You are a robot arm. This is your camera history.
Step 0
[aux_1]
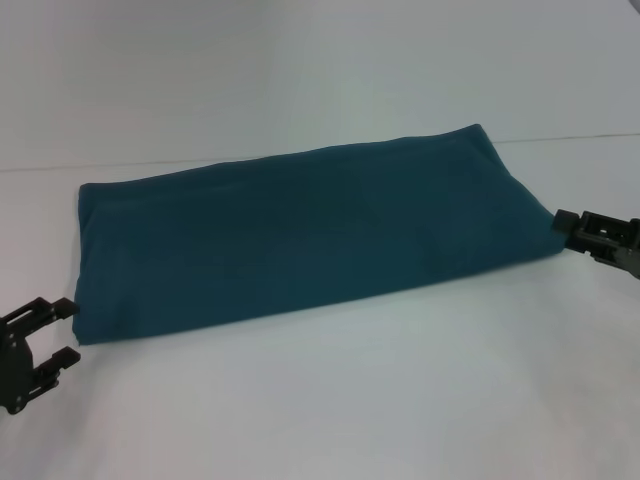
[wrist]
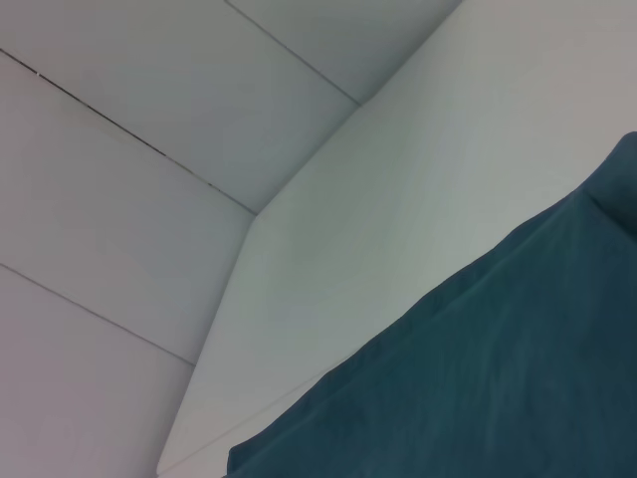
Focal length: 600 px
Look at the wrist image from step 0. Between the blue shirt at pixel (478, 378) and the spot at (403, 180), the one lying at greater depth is the spot at (403, 180).
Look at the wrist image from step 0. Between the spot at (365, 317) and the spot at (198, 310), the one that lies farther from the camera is the spot at (198, 310).
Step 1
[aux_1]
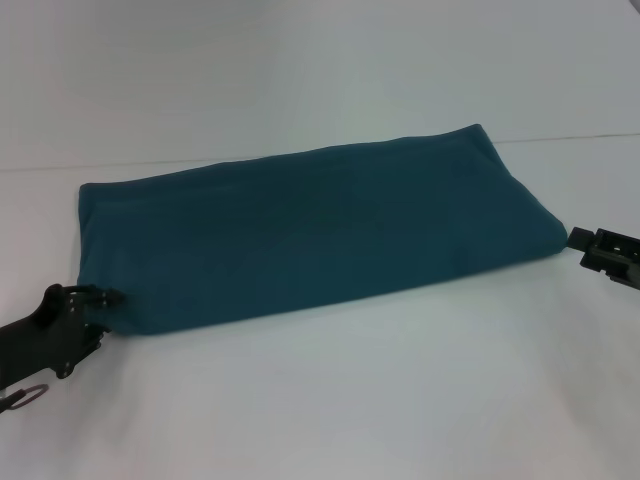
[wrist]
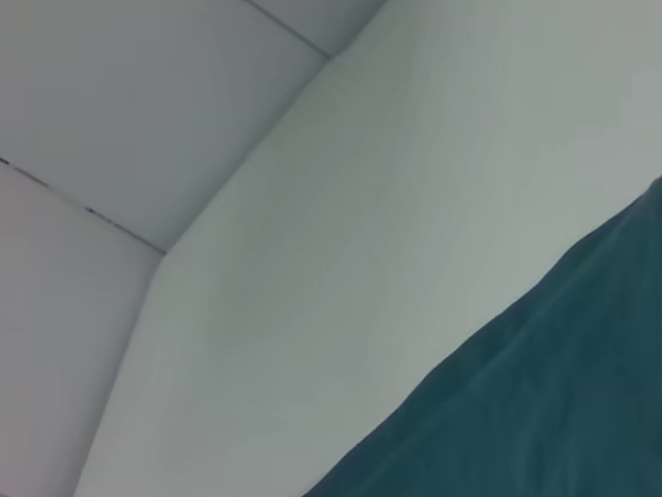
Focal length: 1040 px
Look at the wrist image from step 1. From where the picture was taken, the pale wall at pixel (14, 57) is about 1114 mm away.
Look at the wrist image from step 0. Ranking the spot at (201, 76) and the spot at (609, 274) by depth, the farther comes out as the spot at (201, 76).
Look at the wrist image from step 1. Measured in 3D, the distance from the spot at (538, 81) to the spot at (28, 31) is 656 mm.
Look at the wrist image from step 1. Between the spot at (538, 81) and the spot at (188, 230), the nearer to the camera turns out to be the spot at (538, 81).
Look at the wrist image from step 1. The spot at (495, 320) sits 506 mm from the camera.
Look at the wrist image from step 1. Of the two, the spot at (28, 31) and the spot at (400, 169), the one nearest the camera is the spot at (400, 169).
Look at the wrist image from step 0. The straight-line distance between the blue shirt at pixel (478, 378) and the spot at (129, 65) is 888 mm.
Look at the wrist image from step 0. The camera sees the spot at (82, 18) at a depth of 1010 mm.
